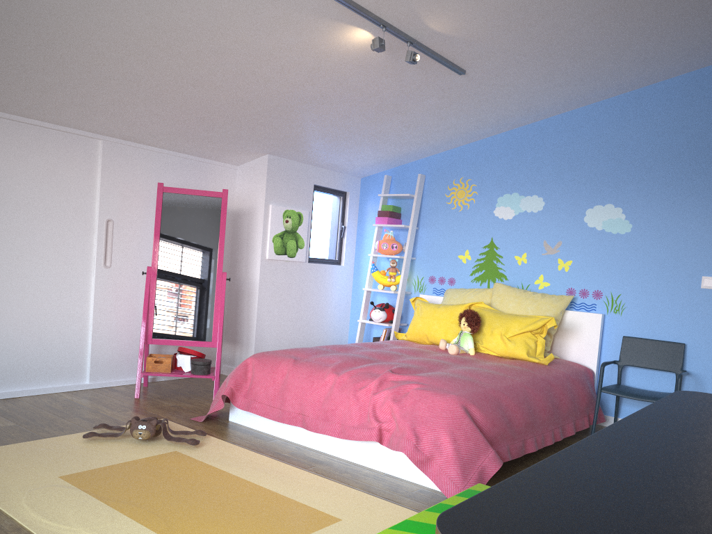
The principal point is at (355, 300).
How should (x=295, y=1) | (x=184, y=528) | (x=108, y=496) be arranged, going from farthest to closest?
(x=295, y=1)
(x=108, y=496)
(x=184, y=528)

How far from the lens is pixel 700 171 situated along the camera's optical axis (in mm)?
4094

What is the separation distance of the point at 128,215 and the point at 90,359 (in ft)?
3.47

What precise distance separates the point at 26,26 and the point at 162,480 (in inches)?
85.3

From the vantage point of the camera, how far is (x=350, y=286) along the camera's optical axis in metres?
5.90

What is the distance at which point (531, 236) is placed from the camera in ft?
15.8

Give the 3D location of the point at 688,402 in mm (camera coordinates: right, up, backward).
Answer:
(790, -243, -1464)

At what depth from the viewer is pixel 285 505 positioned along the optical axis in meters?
2.54

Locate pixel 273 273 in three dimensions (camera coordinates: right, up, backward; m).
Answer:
(-0.68, 0.23, -5.10)

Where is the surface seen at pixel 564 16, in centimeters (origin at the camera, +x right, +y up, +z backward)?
(110, 150, -324)

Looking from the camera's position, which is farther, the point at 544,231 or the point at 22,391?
the point at 544,231

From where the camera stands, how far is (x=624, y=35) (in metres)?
3.52

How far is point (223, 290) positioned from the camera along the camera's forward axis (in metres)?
4.40

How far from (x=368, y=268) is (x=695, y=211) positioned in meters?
2.76

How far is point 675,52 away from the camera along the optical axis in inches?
150

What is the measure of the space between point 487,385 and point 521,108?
7.46 ft

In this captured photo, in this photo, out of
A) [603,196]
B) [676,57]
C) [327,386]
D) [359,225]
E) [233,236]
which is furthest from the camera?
[359,225]

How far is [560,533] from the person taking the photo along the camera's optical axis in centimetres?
65

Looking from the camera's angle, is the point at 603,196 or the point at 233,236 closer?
the point at 603,196

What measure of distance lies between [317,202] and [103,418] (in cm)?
272

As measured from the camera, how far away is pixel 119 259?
173 inches

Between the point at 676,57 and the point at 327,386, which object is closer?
the point at 327,386

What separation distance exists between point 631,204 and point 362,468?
2.76 m
